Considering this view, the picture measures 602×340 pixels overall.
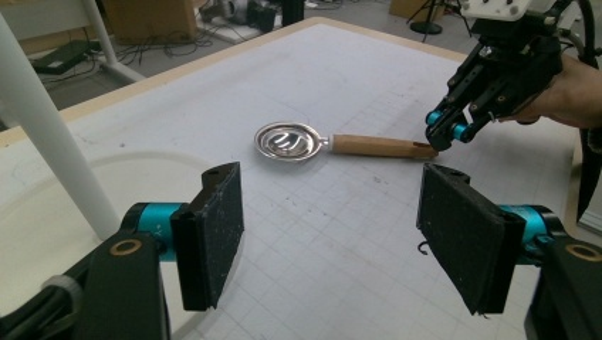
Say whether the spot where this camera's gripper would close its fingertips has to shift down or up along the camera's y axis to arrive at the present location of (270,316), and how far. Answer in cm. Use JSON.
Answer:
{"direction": "down", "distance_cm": 9.5}

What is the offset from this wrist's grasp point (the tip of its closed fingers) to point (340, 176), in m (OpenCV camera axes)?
(0.030, 0.002, 0.206)

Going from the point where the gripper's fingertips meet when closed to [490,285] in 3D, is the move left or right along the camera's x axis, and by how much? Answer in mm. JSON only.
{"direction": "right", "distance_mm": 33}

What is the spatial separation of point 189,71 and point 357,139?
33.6cm

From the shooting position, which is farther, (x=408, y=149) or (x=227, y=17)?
(x=227, y=17)

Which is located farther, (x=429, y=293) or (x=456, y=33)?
(x=456, y=33)

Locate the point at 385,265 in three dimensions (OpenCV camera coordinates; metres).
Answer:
(0.067, 0.077, 0.242)

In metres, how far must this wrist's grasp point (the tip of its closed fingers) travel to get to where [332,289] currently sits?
0.14

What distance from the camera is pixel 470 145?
1.220ft

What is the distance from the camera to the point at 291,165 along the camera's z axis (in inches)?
12.95

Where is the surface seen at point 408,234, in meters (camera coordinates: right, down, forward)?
(0.094, 0.057, 0.266)

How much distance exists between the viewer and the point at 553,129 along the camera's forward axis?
41.0 cm

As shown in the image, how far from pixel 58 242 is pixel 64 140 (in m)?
0.10

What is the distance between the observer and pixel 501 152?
364 millimetres

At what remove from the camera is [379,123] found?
0.40 meters

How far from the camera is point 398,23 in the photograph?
270.1cm

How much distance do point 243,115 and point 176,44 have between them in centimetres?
210.3

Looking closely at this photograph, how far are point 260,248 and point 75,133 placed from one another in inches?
10.80

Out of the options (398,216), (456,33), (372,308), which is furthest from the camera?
(456,33)

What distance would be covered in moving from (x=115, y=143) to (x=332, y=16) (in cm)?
284.4

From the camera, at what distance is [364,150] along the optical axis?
333mm

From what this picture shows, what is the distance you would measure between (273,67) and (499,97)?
0.34 m

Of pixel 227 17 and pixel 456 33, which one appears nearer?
pixel 227 17

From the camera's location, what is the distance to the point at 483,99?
0.926 ft

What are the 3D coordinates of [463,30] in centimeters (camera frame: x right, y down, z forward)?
(140.9, -119.3, 263.2)

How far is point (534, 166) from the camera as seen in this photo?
1.139 feet

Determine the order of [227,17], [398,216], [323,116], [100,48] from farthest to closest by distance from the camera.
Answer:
[227,17], [100,48], [323,116], [398,216]
